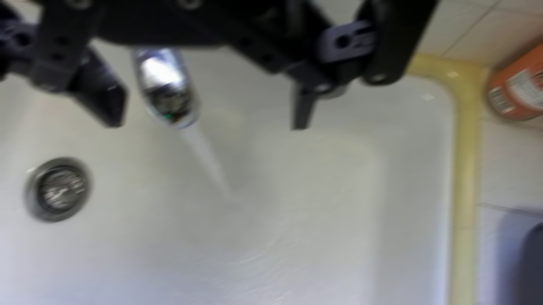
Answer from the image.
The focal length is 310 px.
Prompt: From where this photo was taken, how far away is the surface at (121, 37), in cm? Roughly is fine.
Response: 9 centimetres

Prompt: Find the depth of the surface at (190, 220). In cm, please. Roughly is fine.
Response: 52 centimetres

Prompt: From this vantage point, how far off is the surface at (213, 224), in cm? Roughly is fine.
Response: 52 centimetres

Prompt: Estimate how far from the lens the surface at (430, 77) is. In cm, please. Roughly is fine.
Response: 42 centimetres

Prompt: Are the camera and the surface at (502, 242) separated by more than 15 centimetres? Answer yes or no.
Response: yes

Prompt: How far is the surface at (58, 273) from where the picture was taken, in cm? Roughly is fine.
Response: 49 centimetres

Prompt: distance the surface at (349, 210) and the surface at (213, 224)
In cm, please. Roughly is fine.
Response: 23 centimetres

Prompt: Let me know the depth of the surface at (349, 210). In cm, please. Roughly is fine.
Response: 53 centimetres

